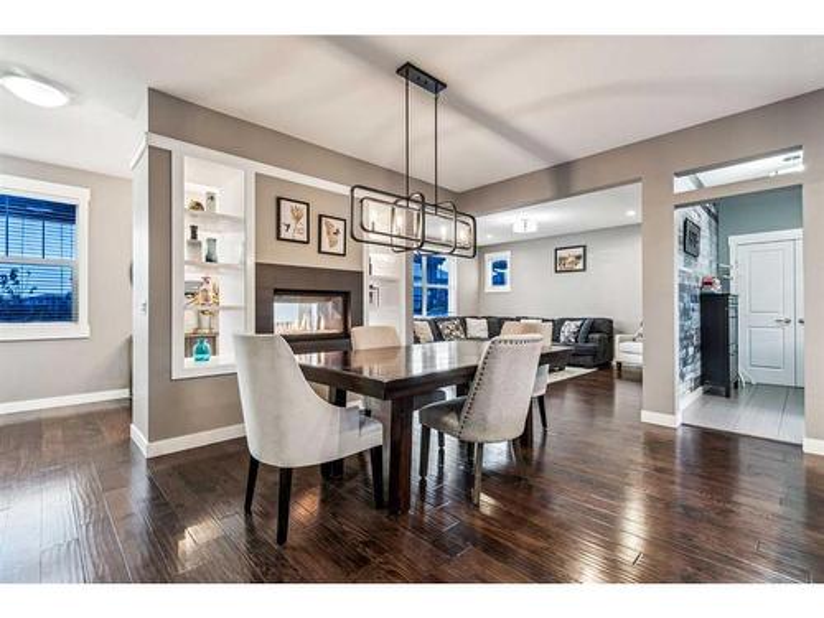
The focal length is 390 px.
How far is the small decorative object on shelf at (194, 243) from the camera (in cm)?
323.0
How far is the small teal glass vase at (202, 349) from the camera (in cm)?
321.3
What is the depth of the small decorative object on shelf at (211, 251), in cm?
323.8
